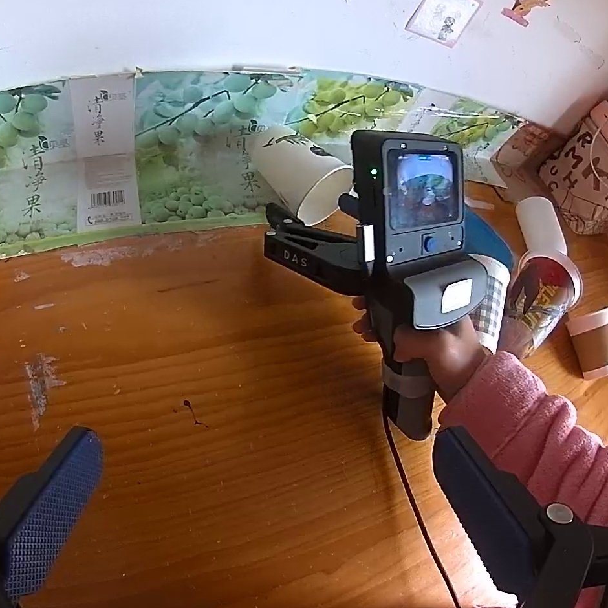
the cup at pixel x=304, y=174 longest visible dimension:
92 mm
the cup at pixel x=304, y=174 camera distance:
308 mm
